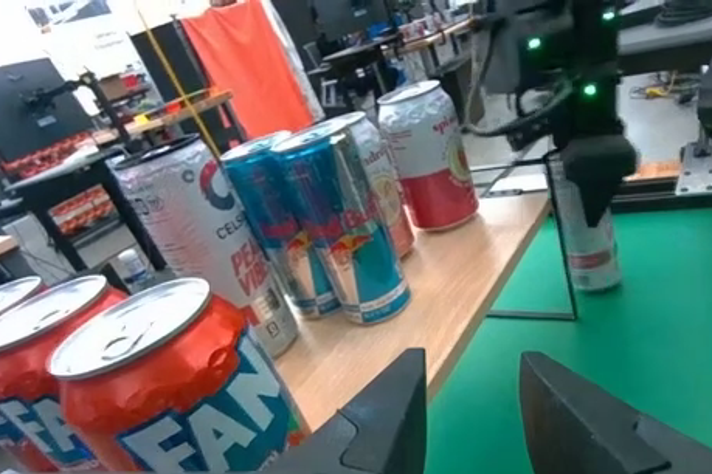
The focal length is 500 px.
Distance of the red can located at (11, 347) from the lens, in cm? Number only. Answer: 19.3
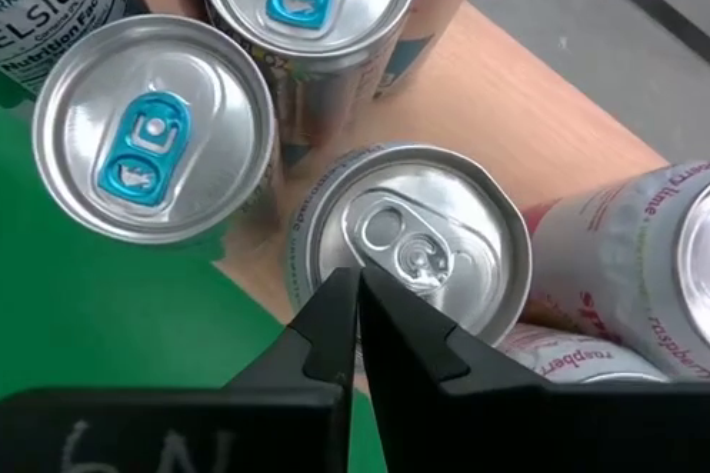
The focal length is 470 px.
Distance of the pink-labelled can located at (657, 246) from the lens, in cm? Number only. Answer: 11.9
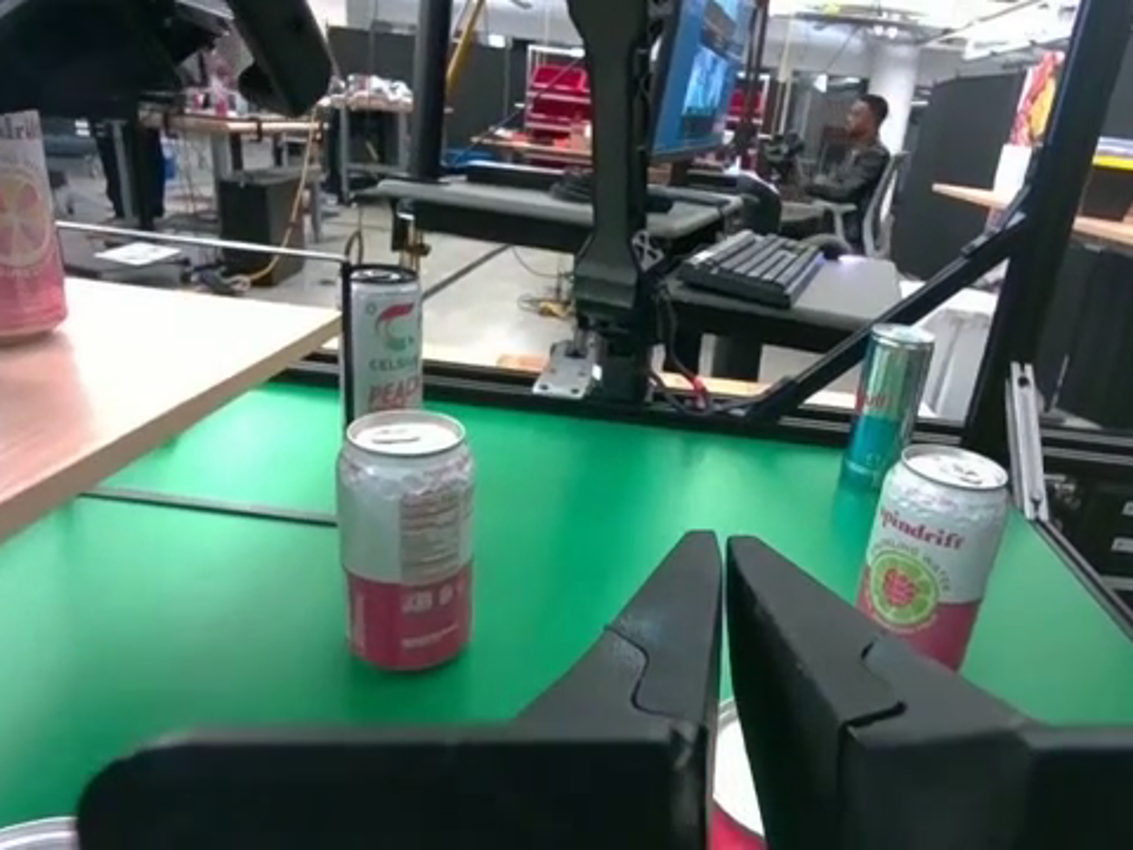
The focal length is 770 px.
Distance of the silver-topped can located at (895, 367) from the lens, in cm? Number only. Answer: 62.6
